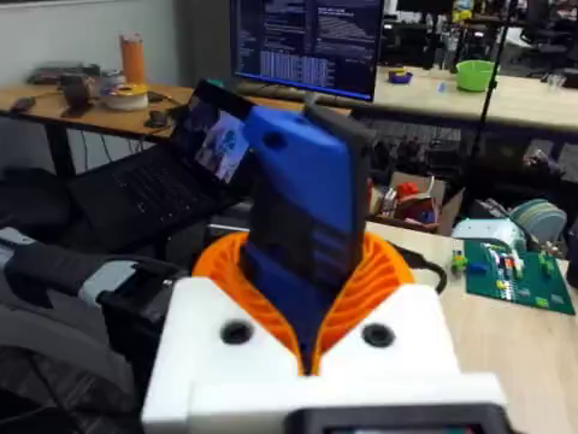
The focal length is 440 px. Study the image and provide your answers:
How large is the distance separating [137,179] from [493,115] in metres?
1.902

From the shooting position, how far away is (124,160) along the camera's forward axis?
3.721ft

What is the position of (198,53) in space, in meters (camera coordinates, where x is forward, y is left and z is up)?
(3.570, 0.740, 1.331)

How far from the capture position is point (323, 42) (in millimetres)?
1538

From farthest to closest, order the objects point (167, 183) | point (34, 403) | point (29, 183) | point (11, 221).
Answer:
point (29, 183) → point (34, 403) → point (167, 183) → point (11, 221)

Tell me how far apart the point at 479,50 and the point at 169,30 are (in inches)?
90.34

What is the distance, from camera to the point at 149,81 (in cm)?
329.4

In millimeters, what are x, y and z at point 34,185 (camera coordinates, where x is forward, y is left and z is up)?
(2041, 1177, 148)

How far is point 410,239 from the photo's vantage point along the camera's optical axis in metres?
0.884

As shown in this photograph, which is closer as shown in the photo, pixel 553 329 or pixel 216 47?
pixel 553 329

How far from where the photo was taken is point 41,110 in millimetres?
1842

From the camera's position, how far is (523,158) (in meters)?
2.672

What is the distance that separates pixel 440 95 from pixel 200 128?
192.6cm

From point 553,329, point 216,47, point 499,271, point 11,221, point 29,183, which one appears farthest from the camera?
point 216,47

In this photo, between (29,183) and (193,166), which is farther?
(29,183)

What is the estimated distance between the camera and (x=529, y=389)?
57.1 cm

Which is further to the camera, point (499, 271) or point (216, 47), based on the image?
point (216, 47)

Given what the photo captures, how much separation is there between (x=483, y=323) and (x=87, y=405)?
141.2 cm

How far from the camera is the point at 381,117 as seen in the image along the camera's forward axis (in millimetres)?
2392

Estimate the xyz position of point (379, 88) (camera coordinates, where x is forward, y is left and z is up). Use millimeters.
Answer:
(2635, -547, 774)

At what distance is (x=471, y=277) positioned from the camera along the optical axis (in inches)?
30.62

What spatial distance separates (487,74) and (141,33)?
233.2 cm

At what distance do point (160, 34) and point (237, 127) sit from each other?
279.4 cm
